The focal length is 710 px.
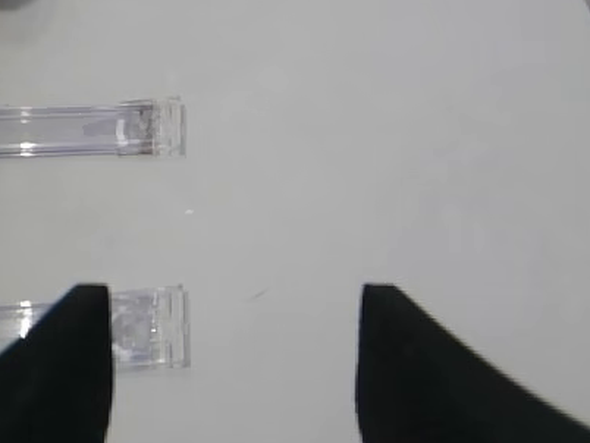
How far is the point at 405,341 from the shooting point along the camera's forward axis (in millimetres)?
100

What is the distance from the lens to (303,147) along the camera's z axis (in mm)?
386

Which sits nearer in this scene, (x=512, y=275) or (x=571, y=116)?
(x=512, y=275)

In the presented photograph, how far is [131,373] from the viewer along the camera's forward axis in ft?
0.988

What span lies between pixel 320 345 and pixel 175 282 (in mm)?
72

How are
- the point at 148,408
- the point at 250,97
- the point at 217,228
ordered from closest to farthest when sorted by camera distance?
the point at 148,408
the point at 217,228
the point at 250,97

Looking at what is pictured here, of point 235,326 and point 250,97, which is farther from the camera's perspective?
point 250,97

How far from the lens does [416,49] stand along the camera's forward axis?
1.455 feet

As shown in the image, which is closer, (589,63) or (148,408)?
(148,408)

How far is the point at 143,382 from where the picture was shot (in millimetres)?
300

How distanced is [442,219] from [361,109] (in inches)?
3.22

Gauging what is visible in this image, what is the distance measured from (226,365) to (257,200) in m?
0.090

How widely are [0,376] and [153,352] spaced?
22.9 centimetres

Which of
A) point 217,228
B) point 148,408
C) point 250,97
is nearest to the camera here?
point 148,408

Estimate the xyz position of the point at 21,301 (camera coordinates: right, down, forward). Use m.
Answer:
(-0.122, 0.036, 0.315)

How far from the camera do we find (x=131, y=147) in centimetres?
37.2

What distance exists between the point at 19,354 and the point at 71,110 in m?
0.316

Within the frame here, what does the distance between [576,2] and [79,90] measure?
32.5 cm

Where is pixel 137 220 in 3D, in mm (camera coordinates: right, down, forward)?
(-77, 0, 346)

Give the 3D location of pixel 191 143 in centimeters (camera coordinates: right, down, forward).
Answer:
(-5.5, -4.2, 37.8)

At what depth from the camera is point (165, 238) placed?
1.124 ft

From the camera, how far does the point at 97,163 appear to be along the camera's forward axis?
1.191ft

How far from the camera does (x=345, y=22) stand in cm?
45.1
